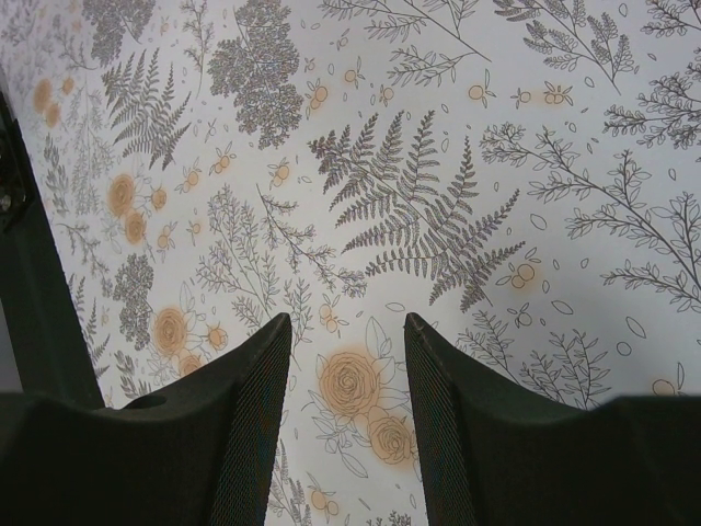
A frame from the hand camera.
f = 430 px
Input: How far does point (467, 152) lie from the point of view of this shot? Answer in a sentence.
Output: The estimated depth of point (467, 152) from the camera is 244 millimeters.
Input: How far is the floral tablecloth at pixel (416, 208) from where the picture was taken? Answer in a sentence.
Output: The camera depth at the floral tablecloth at pixel (416, 208) is 256 millimeters.
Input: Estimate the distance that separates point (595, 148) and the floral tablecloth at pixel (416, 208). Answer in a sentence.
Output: The 3D distance between point (595, 148) and the floral tablecloth at pixel (416, 208) comes to 97 millimeters.
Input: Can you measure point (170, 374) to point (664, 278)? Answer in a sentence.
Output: Between point (170, 374) and point (664, 278), the distance is 339 millimeters.
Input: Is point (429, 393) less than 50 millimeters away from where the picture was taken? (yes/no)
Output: No.
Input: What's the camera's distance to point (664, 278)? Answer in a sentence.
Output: The distance between the lens and point (664, 278) is 194 millimeters.
